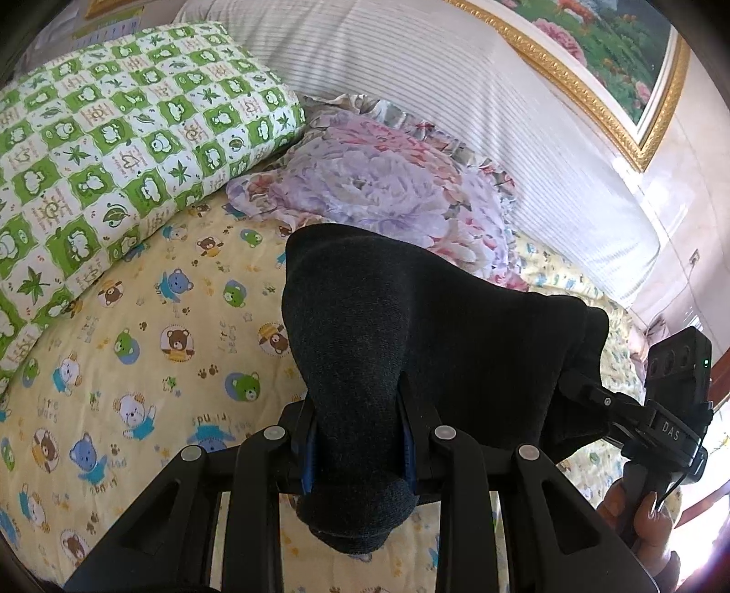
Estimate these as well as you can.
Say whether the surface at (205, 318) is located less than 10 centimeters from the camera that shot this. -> no
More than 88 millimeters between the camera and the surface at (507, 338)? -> yes
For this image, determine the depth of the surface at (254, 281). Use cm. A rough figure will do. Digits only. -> 25
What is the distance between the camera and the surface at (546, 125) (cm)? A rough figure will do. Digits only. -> 37
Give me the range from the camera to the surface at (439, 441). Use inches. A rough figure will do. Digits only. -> 3
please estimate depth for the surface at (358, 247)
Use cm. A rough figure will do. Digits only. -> 13
